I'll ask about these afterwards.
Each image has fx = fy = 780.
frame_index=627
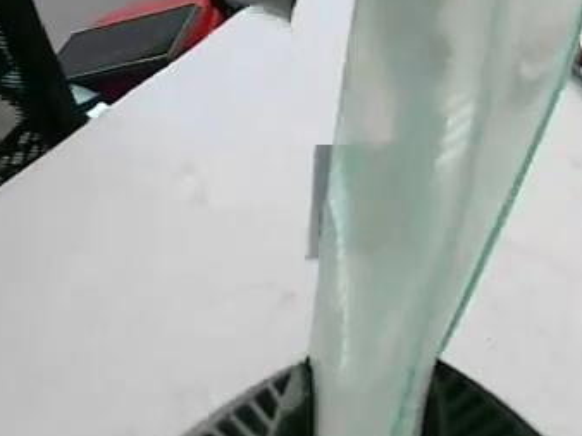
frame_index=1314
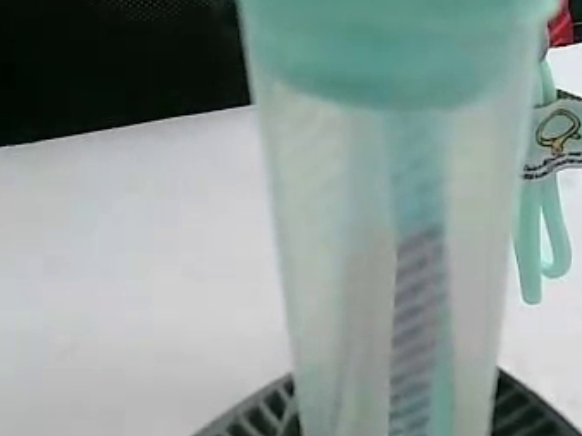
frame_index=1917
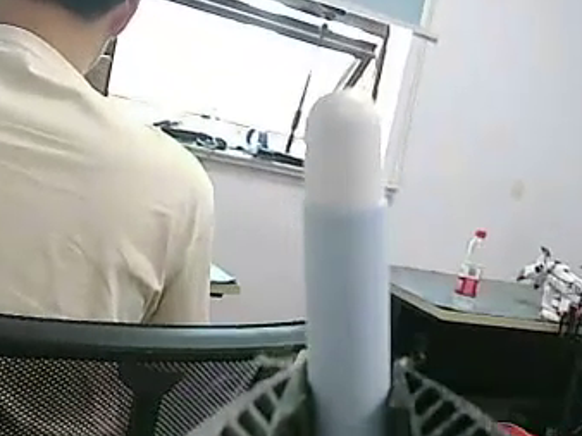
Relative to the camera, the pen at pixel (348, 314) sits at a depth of 5 in.
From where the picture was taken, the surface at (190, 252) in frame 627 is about 15 in away.
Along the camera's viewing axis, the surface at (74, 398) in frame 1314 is 12 in out.
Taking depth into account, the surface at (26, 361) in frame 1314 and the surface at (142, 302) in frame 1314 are 2 in apart.
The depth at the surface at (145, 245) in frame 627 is 15 in.
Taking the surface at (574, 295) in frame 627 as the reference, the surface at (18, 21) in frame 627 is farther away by 14 in.
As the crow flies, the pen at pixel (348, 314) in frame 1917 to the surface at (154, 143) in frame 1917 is 28 in.
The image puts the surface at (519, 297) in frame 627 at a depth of 11 in.
